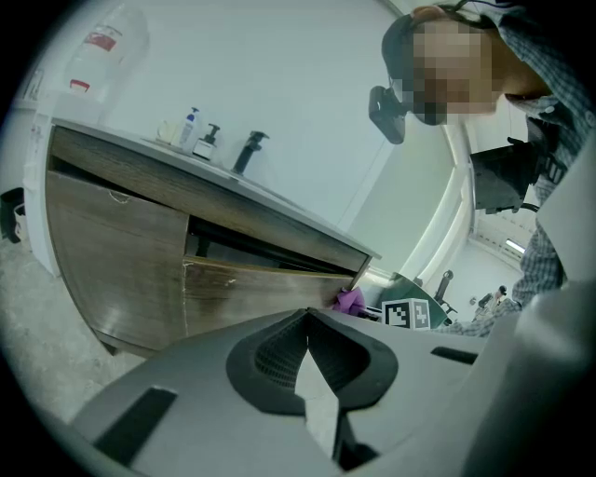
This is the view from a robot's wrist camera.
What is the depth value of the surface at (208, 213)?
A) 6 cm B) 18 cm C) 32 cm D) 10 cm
B) 18 cm
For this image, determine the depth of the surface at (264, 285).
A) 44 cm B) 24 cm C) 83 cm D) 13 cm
B) 24 cm
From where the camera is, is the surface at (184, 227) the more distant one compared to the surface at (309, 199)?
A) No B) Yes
A) No
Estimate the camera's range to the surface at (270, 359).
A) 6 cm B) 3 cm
A) 6 cm
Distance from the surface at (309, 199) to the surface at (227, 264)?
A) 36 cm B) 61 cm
B) 61 cm
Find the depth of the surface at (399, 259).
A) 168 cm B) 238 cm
A) 168 cm
